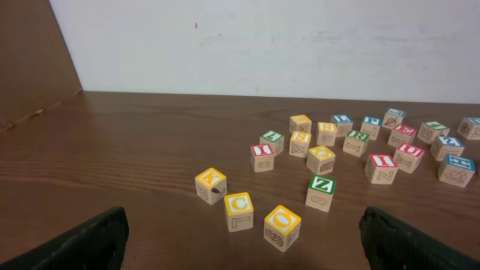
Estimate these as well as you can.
The distance from the fingertips to the blue-faced cube at (457, 167) is 14.6in.
The straight-line distance between the gripper tips and the block at (282, 220) is 7.0in.
